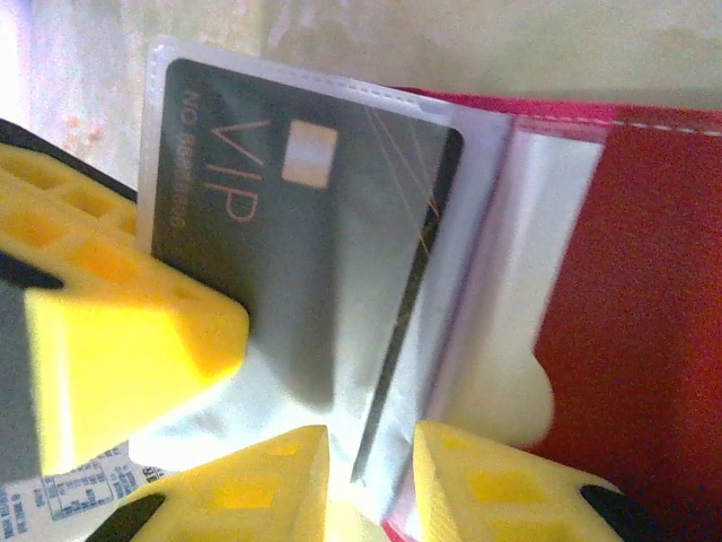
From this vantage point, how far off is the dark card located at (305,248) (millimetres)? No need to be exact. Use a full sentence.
From the lens, the dark card located at (305,248) is about 92mm away.

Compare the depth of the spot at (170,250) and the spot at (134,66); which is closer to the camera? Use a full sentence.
When the spot at (170,250) and the spot at (134,66) are compared by distance to the camera, the closer is the spot at (170,250).

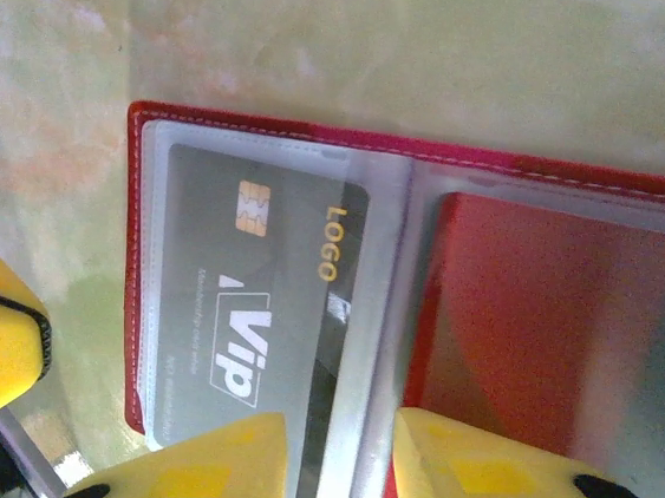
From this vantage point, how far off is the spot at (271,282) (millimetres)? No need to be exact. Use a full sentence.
From the lens, the spot at (271,282) is about 106mm away.

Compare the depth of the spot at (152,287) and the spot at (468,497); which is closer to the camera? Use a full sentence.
When the spot at (152,287) and the spot at (468,497) are compared by distance to the camera, the closer is the spot at (468,497).

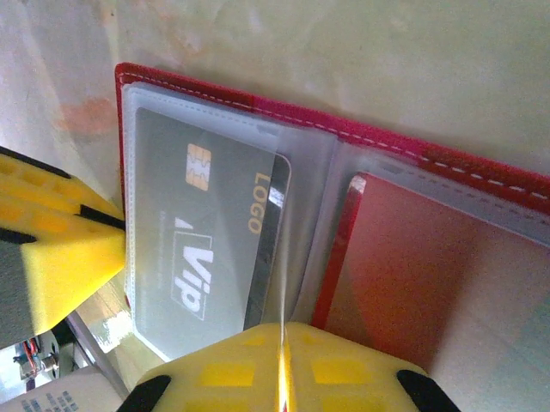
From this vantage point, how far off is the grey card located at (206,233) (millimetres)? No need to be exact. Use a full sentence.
From the lens, the grey card located at (206,233) is about 95mm away.

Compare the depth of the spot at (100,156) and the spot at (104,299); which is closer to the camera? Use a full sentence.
When the spot at (100,156) and the spot at (104,299) are compared by distance to the camera, the closer is the spot at (100,156).

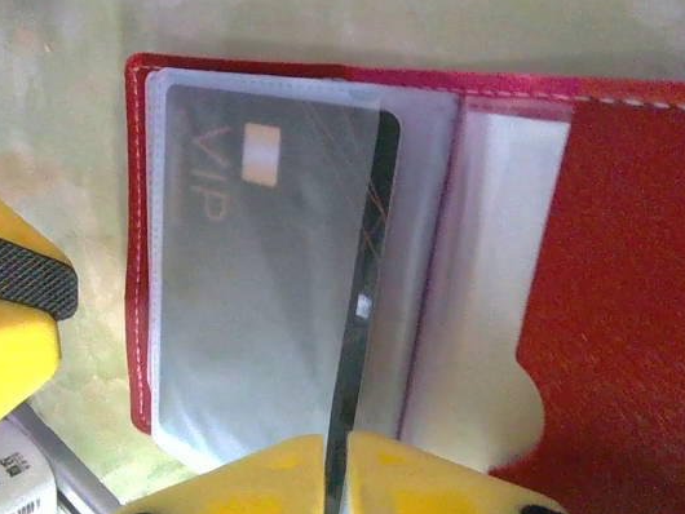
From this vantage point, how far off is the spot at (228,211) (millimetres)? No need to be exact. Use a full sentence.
From the lens, the spot at (228,211) is about 103mm away.

